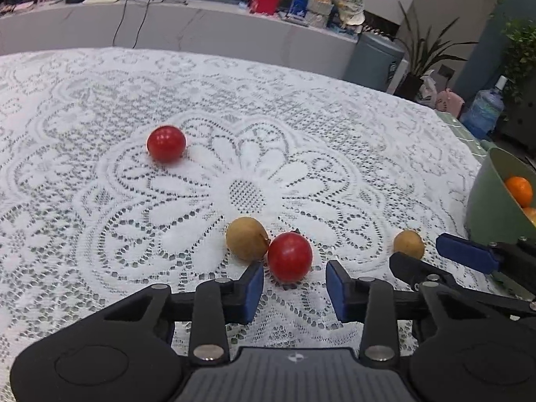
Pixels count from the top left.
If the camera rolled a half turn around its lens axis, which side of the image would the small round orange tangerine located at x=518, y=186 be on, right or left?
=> left
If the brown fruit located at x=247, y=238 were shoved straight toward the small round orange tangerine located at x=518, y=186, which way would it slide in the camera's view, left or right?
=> right
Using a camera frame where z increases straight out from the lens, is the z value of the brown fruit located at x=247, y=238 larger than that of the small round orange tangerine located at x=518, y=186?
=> no
